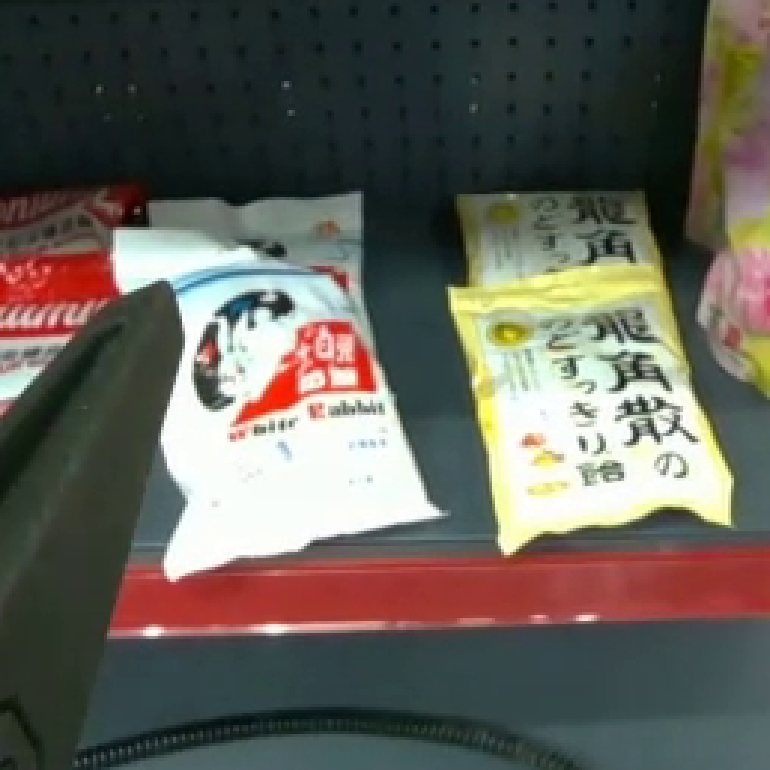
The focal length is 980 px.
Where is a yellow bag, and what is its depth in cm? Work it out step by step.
Location: (601, 443)
Opposite edges: (482, 429), (689, 387)
Size in the image = sqrt((689 - 482)**2 + (429 - 387)**2) = 211 px
Actual size ~ 11.9 cm
Depth = focal length * actual size / size in the image = 980 * 11.9 / 211 = 55.3 cm
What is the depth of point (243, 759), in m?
0.81
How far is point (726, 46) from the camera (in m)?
0.57
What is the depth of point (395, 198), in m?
0.68
